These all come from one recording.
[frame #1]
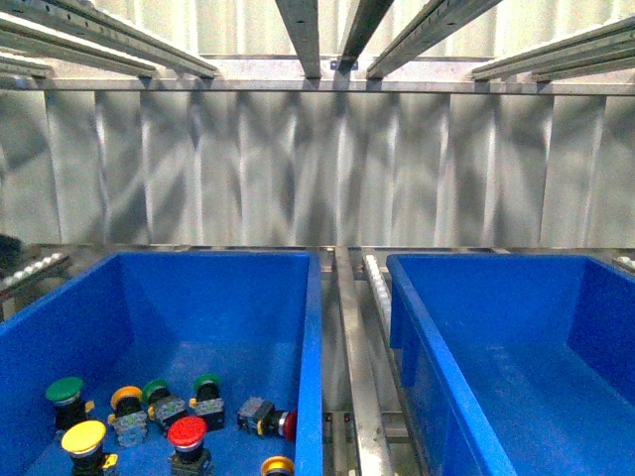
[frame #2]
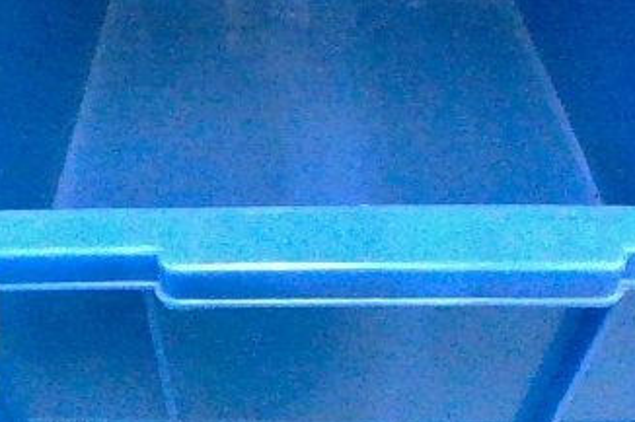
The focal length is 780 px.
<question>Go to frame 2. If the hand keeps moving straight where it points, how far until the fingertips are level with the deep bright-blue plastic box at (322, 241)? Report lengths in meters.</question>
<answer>0.080 m</answer>
